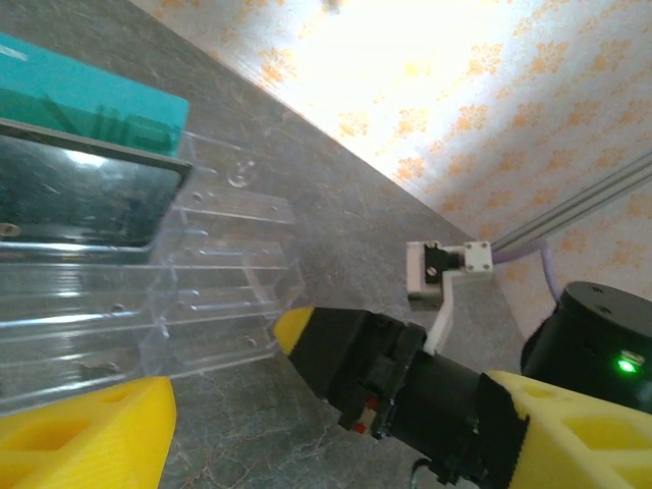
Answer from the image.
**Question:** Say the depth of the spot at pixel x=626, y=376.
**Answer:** Roughly 0.164 m

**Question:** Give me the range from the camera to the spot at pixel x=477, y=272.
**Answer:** Roughly 0.246 m

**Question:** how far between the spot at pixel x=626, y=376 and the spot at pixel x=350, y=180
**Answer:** Roughly 0.451 m

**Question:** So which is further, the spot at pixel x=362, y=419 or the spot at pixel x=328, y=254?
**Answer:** The spot at pixel x=328, y=254

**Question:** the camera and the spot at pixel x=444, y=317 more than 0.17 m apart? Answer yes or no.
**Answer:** Yes

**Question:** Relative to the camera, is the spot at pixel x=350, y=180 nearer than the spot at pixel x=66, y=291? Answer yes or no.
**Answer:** No

